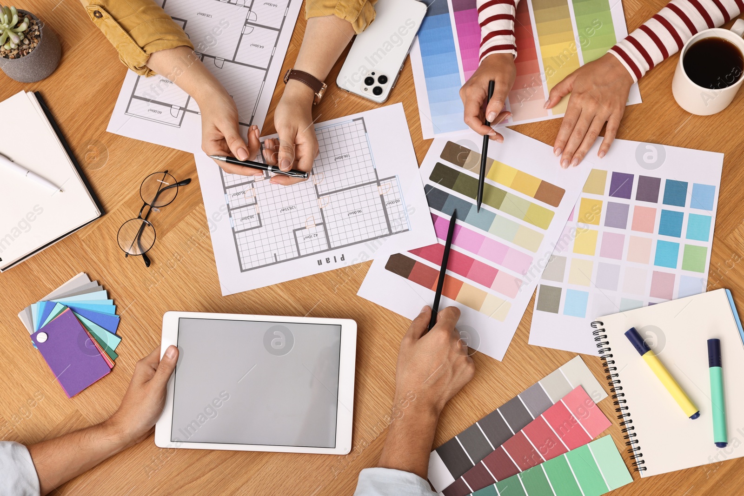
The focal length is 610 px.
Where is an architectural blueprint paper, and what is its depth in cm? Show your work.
Location: (321, 208)
Edge pixels: (214, 249), (416, 168)
Size in the image = √((416 - 214)² + (249 - 168)²) = 218 px
True size ≈ 30.3 cm
Distance = focal length × true size / size in the image = 610 × 30.3 / 218 = 84.8 cm
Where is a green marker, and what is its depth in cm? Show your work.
Location: (717, 393)
Edge pixels: (713, 339), (721, 447)
Size in the image = √((721 - 713)² + (447 - 339)²) = 108 px
True size ≈ 13.4 cm
Distance = focal length × true size / size in the image = 610 × 13.4 / 108 = 75.7 cm
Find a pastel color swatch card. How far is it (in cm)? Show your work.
Location: (481, 236)
Edge pixels: (412, 317), (539, 142)
Size in the image = √((539 - 412)² + (317 - 142)²) = 216 px
True size ≈ 29.2 cm
Distance = focal length × true size / size in the image = 610 × 29.2 / 216 = 82.5 cm
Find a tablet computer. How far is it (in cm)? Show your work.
Location: (259, 383)
Edge pixels: (168, 383), (353, 384)
Size in the image = √((353 - 168)² + (384 - 383)²) = 185 px
True size ≈ 23.9 cm
Distance = focal length × true size / size in the image = 610 × 23.9 / 185 = 78.8 cm
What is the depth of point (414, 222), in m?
0.839
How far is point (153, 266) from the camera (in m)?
0.852
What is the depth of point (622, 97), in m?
0.829
